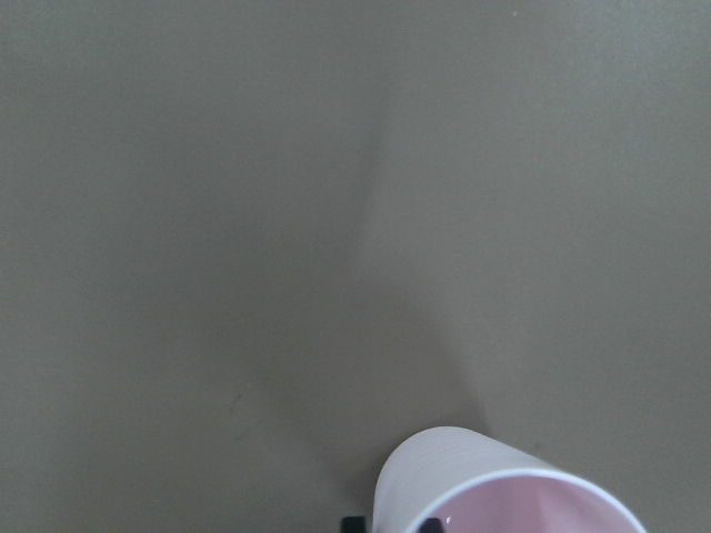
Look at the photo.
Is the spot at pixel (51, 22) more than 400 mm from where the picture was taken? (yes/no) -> no
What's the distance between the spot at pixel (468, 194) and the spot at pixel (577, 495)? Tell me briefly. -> Just about 127 mm.
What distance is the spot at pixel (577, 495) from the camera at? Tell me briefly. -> Its depth is about 203 mm.
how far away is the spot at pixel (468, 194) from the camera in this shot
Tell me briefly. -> That's 214 mm.
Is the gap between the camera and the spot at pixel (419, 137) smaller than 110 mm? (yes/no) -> no
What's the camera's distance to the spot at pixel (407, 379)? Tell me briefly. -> It's roughly 210 mm from the lens.
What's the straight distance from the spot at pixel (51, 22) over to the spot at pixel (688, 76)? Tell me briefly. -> ~267 mm
